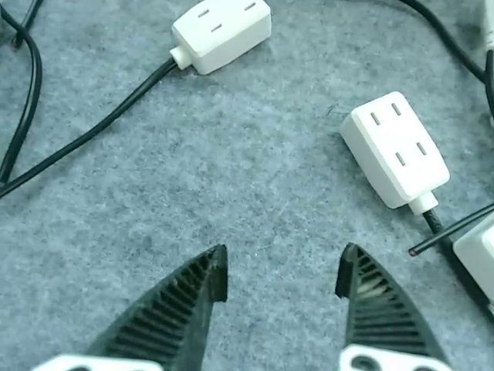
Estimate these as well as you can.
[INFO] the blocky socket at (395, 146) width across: 34 mm
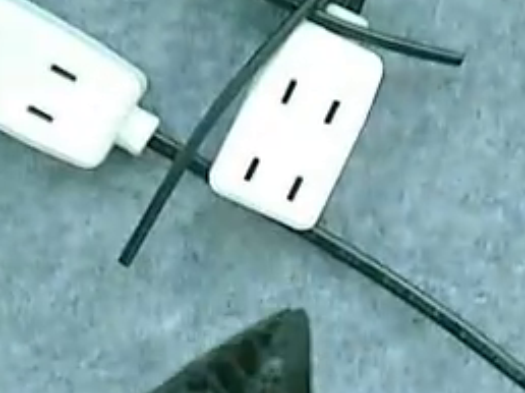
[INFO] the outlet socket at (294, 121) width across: 30 mm
